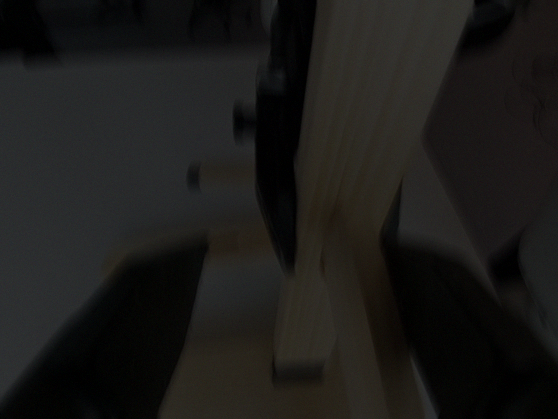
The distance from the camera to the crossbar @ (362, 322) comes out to eight centimetres.
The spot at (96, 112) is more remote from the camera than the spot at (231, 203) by eleven centimetres.
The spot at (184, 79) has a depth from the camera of forty-seven centimetres.
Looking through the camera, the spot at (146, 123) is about thirty-nine centimetres away.
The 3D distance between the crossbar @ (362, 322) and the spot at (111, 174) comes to thirty-six centimetres.
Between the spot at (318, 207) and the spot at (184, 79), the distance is forty-nine centimetres.
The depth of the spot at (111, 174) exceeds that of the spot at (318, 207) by twenty-three centimetres.
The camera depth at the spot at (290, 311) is fourteen centimetres.
